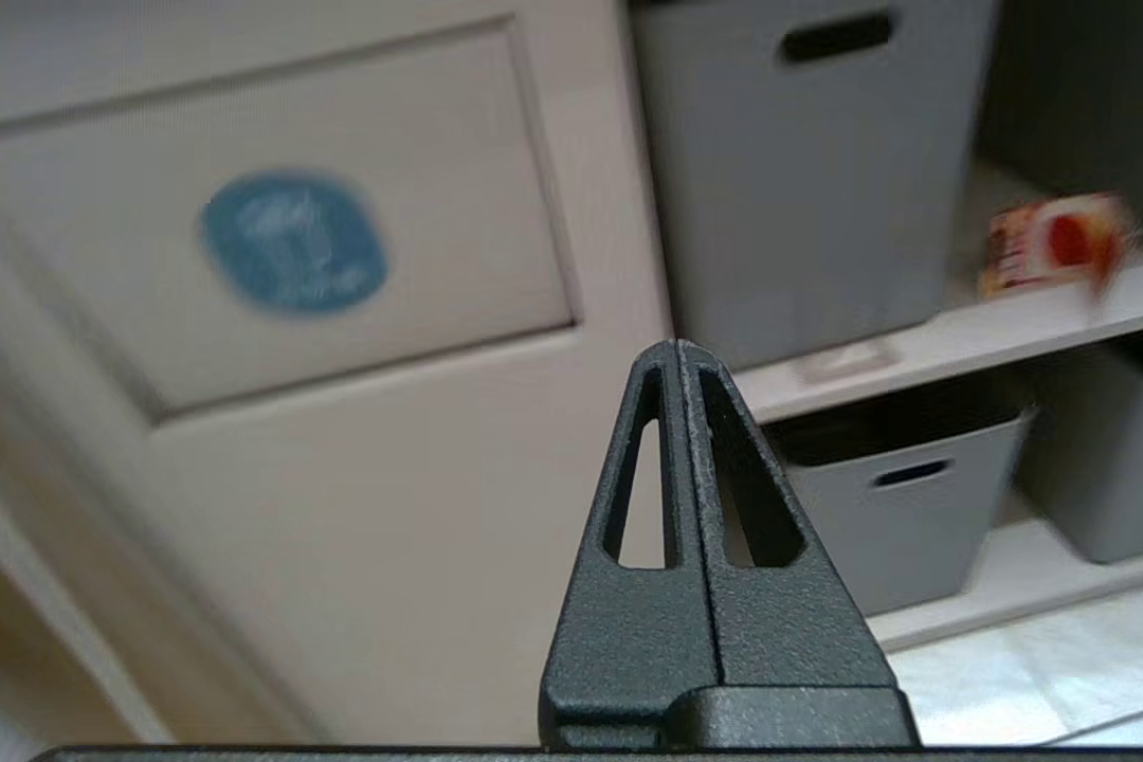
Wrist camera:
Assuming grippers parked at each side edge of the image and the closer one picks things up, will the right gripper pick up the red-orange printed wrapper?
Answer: yes
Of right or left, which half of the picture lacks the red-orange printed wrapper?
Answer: left
